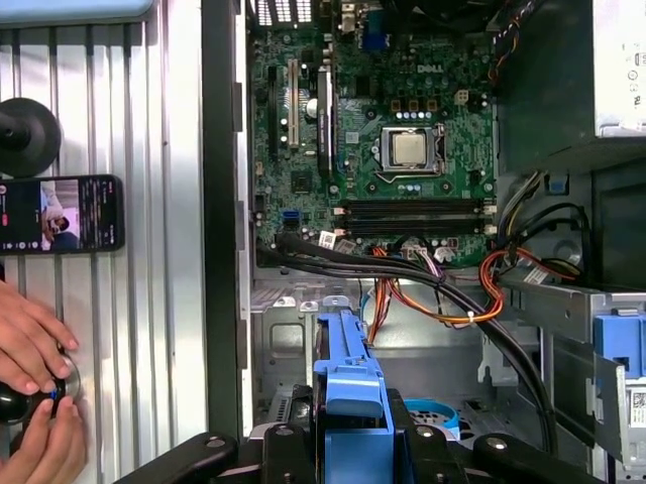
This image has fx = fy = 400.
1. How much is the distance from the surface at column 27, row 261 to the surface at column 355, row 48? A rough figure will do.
I'd say 41 cm.
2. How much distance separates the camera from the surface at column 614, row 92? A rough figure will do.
26 cm, roughly.
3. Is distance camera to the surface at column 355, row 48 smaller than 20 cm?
no
